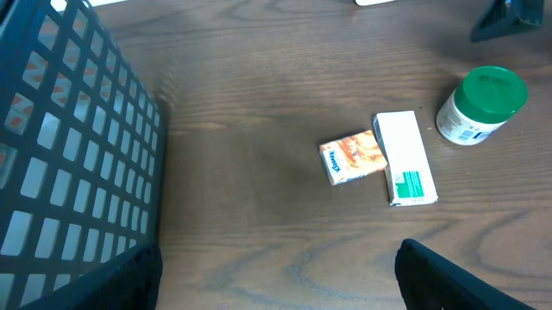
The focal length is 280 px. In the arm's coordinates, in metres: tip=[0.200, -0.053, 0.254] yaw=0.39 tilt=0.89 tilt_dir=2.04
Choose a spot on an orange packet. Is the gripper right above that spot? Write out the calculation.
Orange packet: at (351, 154)
Going straight down, the gripper lands at: (299, 275)
Gap right in the image ~ 0.072 m
Gap up in the image ~ 0.143 m
Image right, in the arm's axes = (cos(yaw), sin(yaw)) = (cos(0.39), sin(0.39)) = (0.925, 0.380)
Image up, in the arm's axes = (-sin(yaw), cos(yaw)) = (-0.380, 0.925)
Move = gap right * image right + gap up * image up = 0.072 * (0.925, 0.380) + 0.143 * (-0.380, 0.925) = (0.012, 0.160) m
New position = tip + move = (0.200, -0.053) + (0.012, 0.160) = (0.212, 0.107) m
Length of the move = sqrt(0.012**2 + 0.160**2) = 0.160 m
Lined up (within 0.02 m)? 0.160 >= 0.02, so no
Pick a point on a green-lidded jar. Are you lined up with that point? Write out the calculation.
Green-lidded jar: at (487, 98)
Going straight down, the gripper lands at: (299, 275)
Gap right in the image ~ 0.219 m
Gap up in the image ~ 0.180 m
Image right, in the arm's axes = (cos(yaw), sin(yaw)) = (cos(0.39), sin(0.39)) = (0.925, 0.380)
Image up, in the arm's axes = (-sin(yaw), cos(yaw)) = (-0.380, 0.925)
Move = gap right * image right + gap up * image up = 0.219 * (0.925, 0.380) + 0.180 * (-0.380, 0.925) = (0.134, 0.250) m
New position = tip + move = (0.200, -0.053) + (0.134, 0.250) = (0.334, 0.197) m
Length of the move = sqrt(0.134**2 + 0.250**2) = 0.284 m
Lined up (within 0.02 m)? 0.284 >= 0.02, so no
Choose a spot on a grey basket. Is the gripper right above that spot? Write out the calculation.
Grey basket: at (83, 127)
Going straight down, the gripper lands at: (299, 275)
Gap right in the image ~ -0.176 m
Gap up in the image ~ 0.110 m
Image right, in the arm's axes = (cos(yaw), sin(yaw)) = (cos(0.39), sin(0.39)) = (0.925, 0.380)
Image up, in the arm's axes = (-sin(yaw), cos(yaw)) = (-0.380, 0.925)
Move = gap right * image right + gap up * image up = -0.176 * (0.925, 0.380) + 0.110 * (-0.380, 0.925) = (-0.205, 0.035) m
New position = tip + move = (0.200, -0.053) + (-0.205, 0.035) = (-0.005, -0.018) m
Length of the move = sqrt((-0.205)**2 + 0.035**2) = 0.208 m
Lined up (within 0.02 m)? 0.208 >= 0.02, so no
